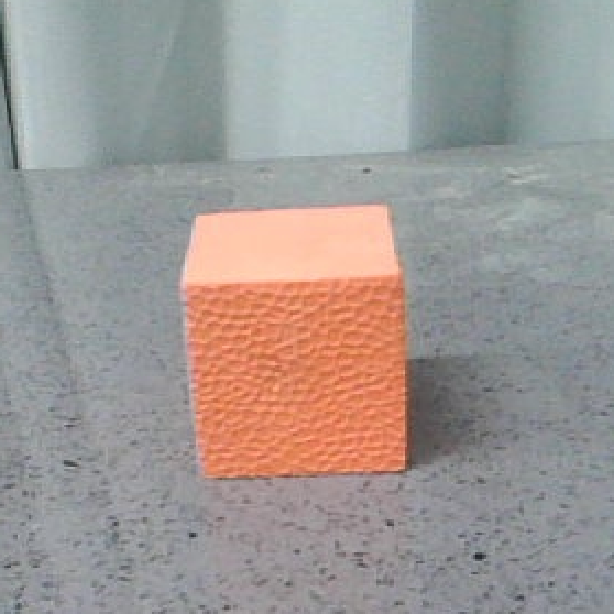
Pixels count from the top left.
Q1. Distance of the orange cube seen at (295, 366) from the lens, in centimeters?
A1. Estimated at 29.3 cm.

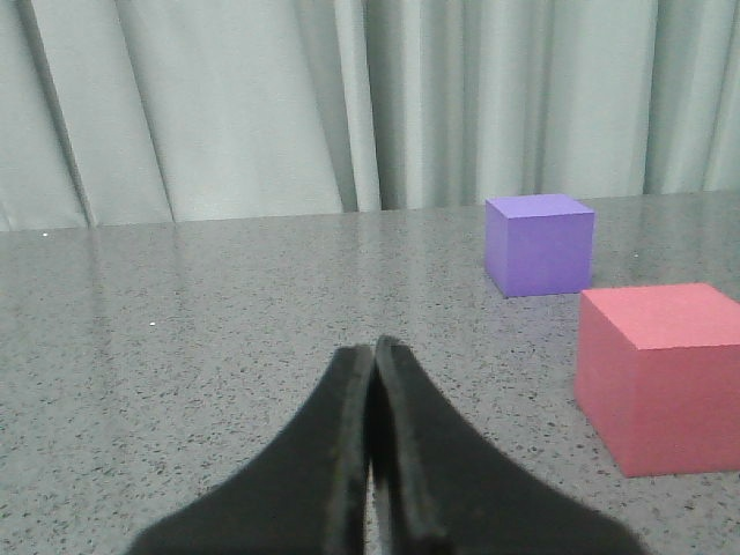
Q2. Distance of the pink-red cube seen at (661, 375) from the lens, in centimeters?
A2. Estimated at 21.8 cm.

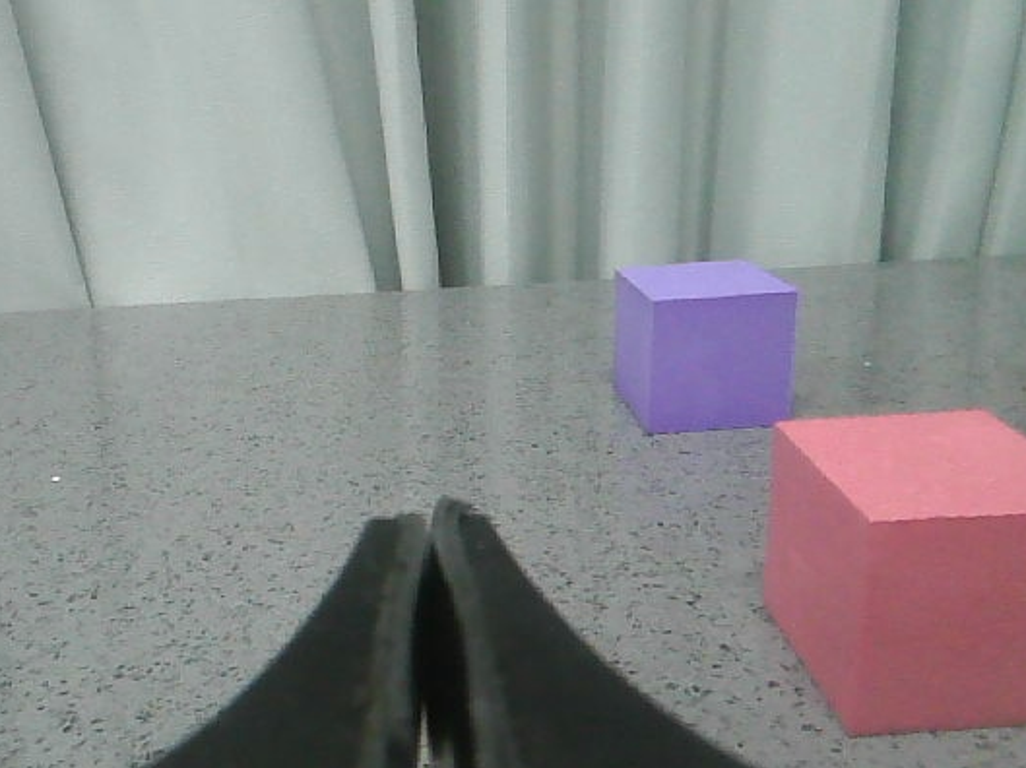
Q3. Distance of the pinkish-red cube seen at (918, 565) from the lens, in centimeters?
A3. Estimated at 21.7 cm.

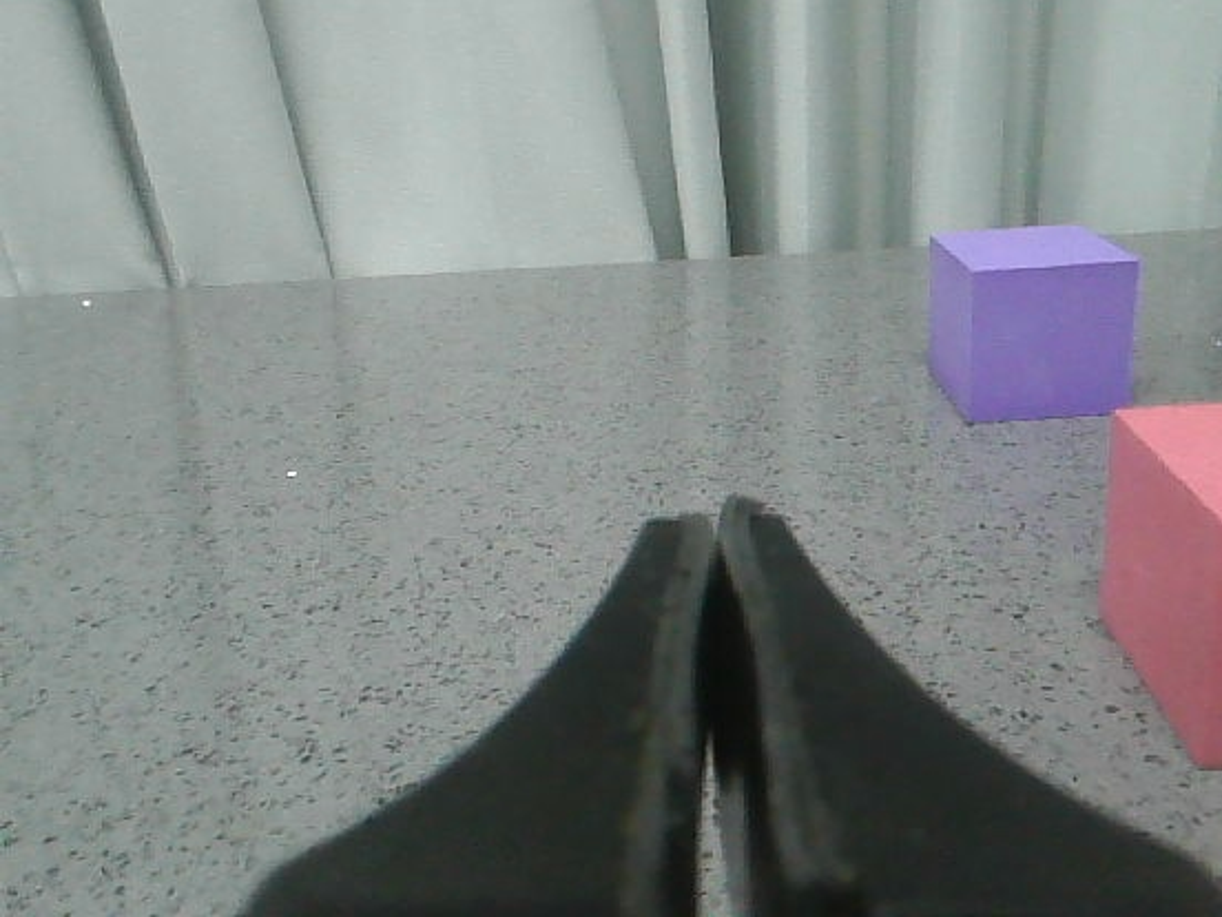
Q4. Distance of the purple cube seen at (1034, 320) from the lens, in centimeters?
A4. Estimated at 39.4 cm.

